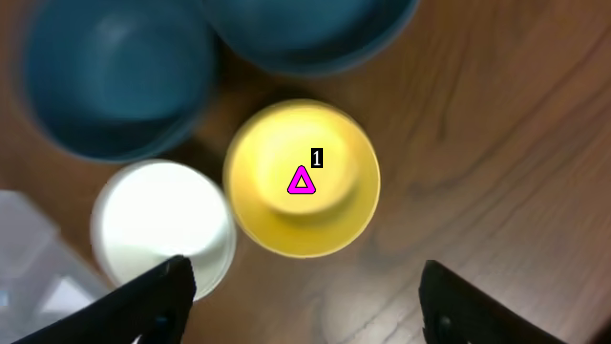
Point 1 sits 287 millimetres from the camera.
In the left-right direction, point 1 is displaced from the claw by 3 millimetres left.
